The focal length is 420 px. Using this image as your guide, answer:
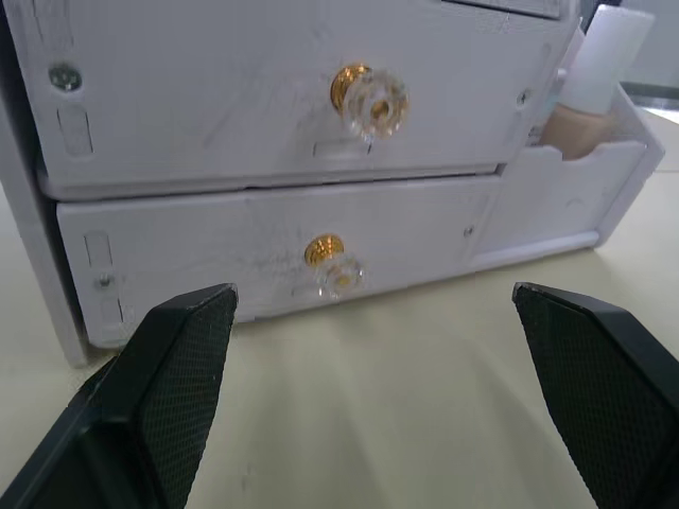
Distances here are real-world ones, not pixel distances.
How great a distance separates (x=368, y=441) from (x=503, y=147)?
0.381 ft

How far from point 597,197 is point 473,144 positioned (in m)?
0.110

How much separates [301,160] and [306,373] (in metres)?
0.074

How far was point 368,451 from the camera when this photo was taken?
128mm

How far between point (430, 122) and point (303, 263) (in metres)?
0.064

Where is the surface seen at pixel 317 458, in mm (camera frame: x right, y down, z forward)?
(-6, 60, 124)

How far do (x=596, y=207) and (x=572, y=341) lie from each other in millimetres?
180

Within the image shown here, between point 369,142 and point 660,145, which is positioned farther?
point 660,145

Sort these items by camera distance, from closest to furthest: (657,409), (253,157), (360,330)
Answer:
(657,409) < (253,157) < (360,330)

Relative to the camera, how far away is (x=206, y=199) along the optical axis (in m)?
0.120

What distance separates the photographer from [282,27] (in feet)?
0.328

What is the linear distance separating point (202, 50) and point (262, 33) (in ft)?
0.048

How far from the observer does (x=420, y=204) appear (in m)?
0.160

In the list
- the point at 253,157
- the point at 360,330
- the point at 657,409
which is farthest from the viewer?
the point at 360,330

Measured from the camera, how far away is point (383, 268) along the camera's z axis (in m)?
0.174

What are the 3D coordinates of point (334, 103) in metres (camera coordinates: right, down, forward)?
(-0.001, -0.041, 0.116)

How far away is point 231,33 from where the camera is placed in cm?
9.6

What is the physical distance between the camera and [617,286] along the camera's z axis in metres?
0.223

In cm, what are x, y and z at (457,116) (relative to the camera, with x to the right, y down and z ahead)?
(4.0, -4.6, 14.3)

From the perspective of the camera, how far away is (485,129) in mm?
152

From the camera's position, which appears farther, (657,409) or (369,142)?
(369,142)

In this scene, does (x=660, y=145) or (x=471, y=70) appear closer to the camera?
(x=471, y=70)

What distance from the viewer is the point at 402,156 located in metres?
0.141
